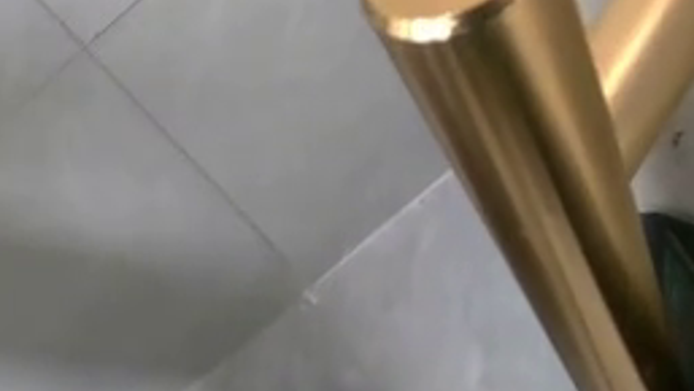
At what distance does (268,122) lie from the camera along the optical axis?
0.77m

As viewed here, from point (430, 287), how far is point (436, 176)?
11.2 centimetres

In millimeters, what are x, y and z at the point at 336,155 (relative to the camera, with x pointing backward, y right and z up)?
(-828, -13, 37)

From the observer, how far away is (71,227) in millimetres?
763

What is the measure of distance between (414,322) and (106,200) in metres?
0.32

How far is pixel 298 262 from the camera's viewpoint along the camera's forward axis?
0.90 m

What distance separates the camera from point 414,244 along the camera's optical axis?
0.91 meters

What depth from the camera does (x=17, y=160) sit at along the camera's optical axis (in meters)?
0.69

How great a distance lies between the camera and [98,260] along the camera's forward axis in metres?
0.80

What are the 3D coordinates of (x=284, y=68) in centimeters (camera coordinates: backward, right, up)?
(-73.8, -5.4, 10.5)

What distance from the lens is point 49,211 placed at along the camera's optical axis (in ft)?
2.43

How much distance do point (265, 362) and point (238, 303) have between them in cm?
8.0

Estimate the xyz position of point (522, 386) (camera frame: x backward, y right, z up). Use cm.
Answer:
(-79.3, 15.2, -17.0)

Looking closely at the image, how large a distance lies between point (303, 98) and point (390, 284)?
0.769 ft

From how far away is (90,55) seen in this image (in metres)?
0.65

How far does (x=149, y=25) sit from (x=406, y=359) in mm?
402

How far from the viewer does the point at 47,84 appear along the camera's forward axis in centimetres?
65.6

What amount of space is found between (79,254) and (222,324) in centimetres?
19.4
